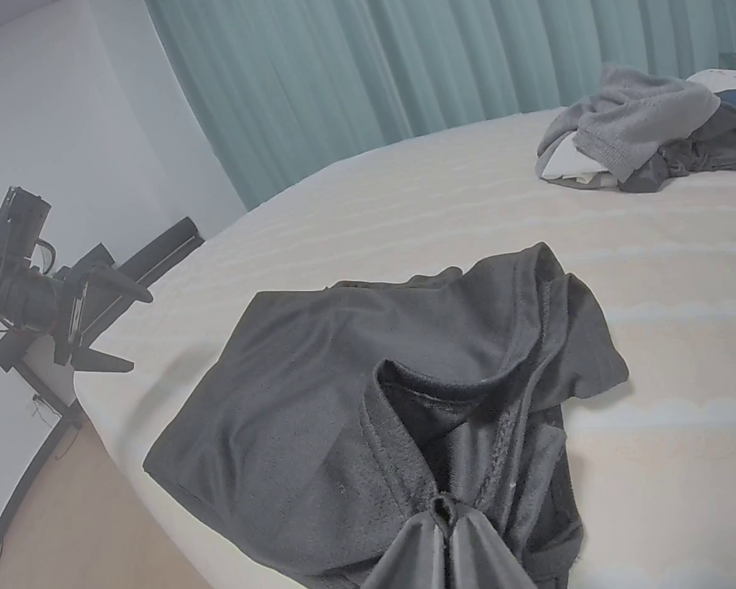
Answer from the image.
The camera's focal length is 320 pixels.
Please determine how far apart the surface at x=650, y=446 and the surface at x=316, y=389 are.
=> roughly 0.180 m
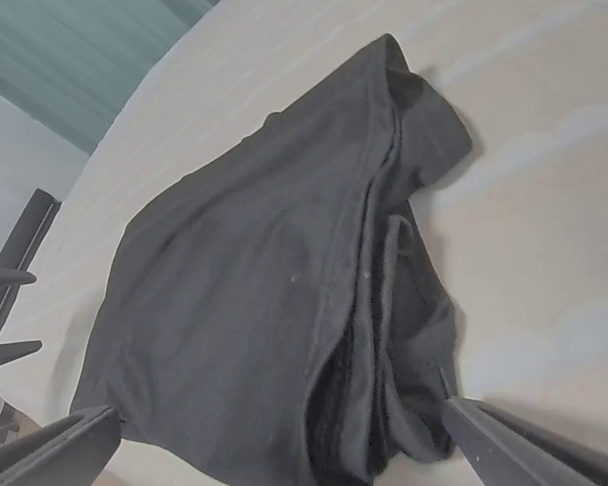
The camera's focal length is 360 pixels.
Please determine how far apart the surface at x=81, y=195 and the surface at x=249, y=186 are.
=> roughly 0.880 m
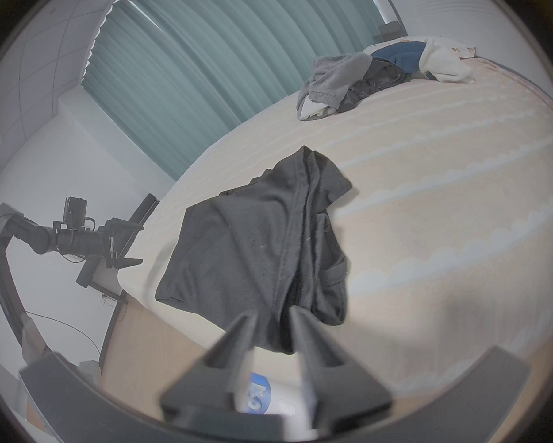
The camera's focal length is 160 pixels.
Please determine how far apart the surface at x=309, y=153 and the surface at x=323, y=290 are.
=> roughly 0.171 m
